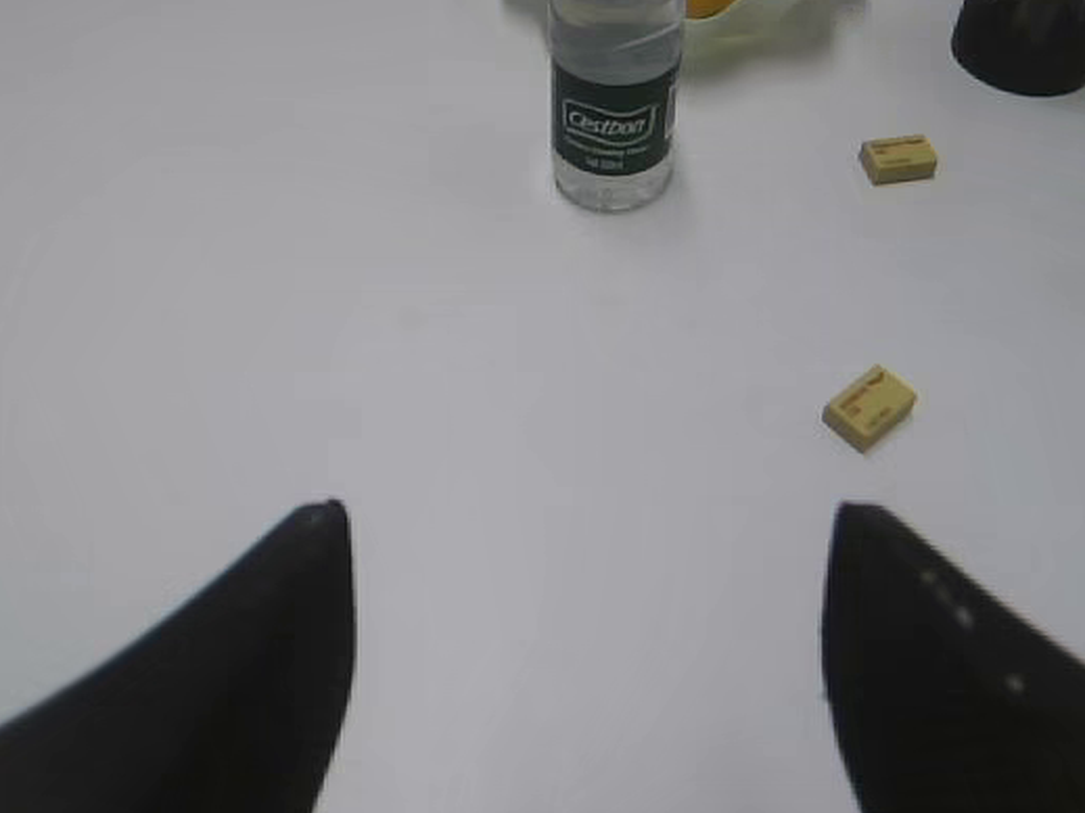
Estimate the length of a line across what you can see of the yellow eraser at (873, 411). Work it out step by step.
True span ~ 2.1 cm
Edges: (849, 387), (889, 426)
Apparent span = sqrt((889 - 849)**2 + (426 - 387)**2) = 56 px
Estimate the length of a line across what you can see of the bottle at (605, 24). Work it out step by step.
True span ~ 5.4 cm
Edges: (550, 24), (682, 24)
Apparent span = 682 - 550 = 132 px
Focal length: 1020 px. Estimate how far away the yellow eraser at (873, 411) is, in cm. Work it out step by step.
Depth = focal length * true span / apparent span = 1020 * 2.1 / 56 = 38.2 cm
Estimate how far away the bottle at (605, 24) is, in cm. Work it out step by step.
Depth = focal length * true span / apparent span = 1020 * 5.4 / 132 = 41.7 cm
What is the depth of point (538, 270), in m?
0.461
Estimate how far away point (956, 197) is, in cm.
49.6
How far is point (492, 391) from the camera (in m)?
0.414
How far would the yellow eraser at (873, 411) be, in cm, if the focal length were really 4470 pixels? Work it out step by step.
Depth = focal length * true span / apparent span = 4470 * 2.1 / 56 = 167.6 cm
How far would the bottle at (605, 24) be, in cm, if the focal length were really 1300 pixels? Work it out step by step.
Depth = focal length * true span / apparent span = 1300 * 5.4 / 132 = 53.2 cm
